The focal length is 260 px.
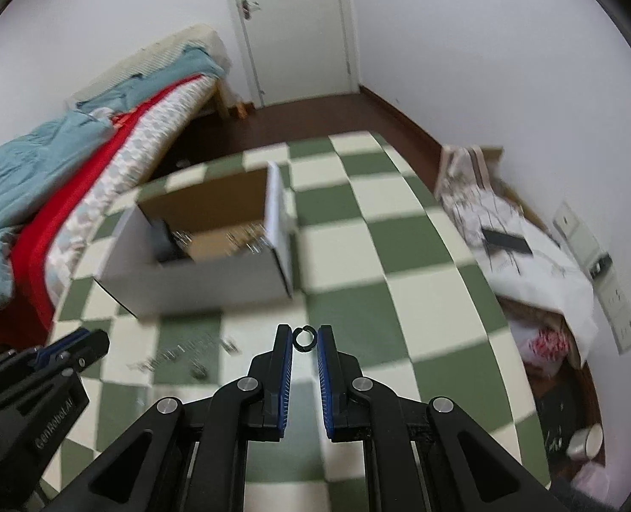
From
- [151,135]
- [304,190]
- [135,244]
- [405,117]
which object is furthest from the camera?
[405,117]

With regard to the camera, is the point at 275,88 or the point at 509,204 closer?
the point at 509,204

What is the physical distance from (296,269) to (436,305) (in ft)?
0.43

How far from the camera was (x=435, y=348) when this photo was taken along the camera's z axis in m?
0.18

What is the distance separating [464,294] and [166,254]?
0.27 meters

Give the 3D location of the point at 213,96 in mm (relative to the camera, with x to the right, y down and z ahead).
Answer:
(-807, -1301, 1726)

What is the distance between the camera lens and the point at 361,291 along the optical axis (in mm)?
219

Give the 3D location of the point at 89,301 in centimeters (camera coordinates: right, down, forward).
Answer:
(-29.3, 5.7, 24.4)

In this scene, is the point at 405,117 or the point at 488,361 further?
the point at 405,117

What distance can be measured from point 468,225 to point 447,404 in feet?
2.01

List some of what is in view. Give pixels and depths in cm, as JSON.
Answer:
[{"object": "box", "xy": [204, 283], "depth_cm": 19.1}, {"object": "phone", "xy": [506, 243], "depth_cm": 50.9}]

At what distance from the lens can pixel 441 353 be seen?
17.4 centimetres

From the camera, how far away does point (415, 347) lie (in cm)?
18.1

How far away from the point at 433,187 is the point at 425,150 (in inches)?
13.72

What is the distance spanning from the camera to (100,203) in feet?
1.41

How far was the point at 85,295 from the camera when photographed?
252mm

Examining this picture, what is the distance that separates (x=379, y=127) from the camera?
1405 mm

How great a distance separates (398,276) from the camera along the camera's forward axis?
0.22 meters
